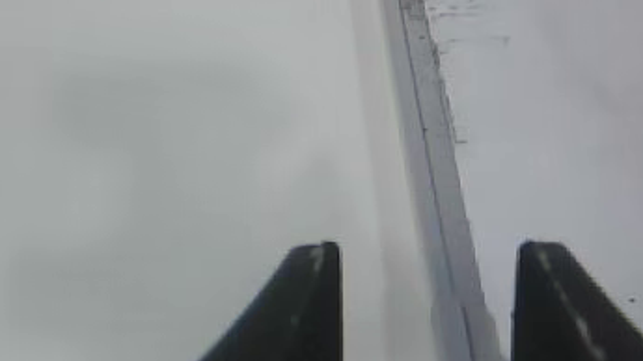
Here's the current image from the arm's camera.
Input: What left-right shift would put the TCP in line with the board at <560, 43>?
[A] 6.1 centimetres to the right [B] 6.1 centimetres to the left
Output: A
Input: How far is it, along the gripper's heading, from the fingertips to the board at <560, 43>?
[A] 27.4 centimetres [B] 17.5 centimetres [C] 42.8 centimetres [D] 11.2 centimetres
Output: A
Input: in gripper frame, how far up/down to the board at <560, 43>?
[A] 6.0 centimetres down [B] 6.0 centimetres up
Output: A
